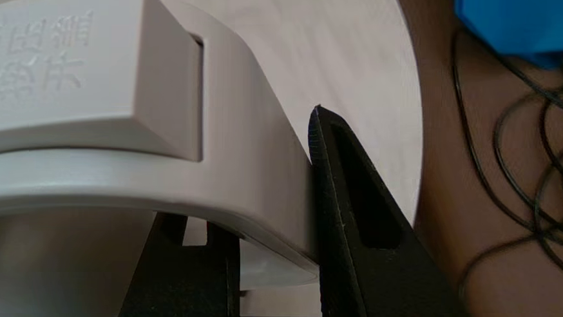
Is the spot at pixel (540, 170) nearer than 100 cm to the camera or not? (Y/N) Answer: Y
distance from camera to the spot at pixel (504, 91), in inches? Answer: Somewhere near 22.7 in.
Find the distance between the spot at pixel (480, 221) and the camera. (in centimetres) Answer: I'd estimate 54.0 cm.
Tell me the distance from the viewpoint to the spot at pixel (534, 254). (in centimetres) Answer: It's roughly 52.7 cm from the lens.
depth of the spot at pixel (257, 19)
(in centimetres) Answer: The camera is 30.9 cm from the spot at pixel (257, 19).
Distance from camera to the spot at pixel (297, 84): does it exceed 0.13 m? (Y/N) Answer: Y
